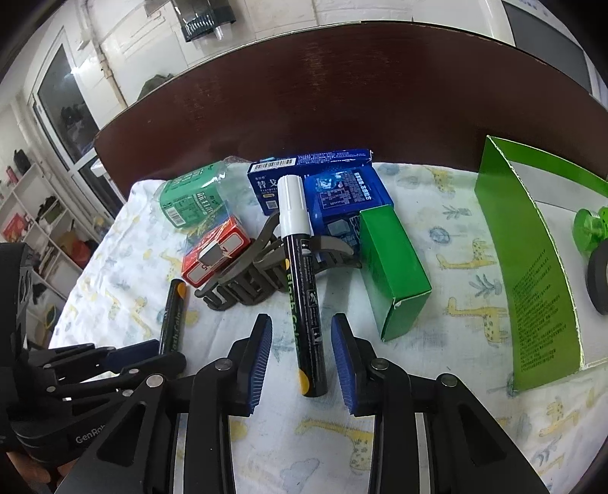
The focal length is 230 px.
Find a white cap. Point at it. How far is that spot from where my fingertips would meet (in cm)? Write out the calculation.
Where the fingertips would meet: pixel (304, 324), depth ~ 12.9 cm
White cap: pixel (294, 220), depth ~ 13.8 cm
Ahead = object depth - fingertip depth = 13.8 - 12.9 = 0.9 cm
Right of the fingertips ~ -0.6 cm
Down from the fingertips ~ -6.0 cm
Straight-line distance = sqrt(ahead**2 + right**2 + down**2) = sqrt(0.9**2 + (-0.6)**2 + (-6.0)**2) = 6.1 cm
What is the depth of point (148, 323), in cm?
18.7
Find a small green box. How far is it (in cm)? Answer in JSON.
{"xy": [395, 280], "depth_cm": 10.0}
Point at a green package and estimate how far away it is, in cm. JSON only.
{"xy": [190, 196], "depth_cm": 22.3}
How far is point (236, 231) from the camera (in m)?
0.16
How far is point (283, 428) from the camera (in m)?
0.12
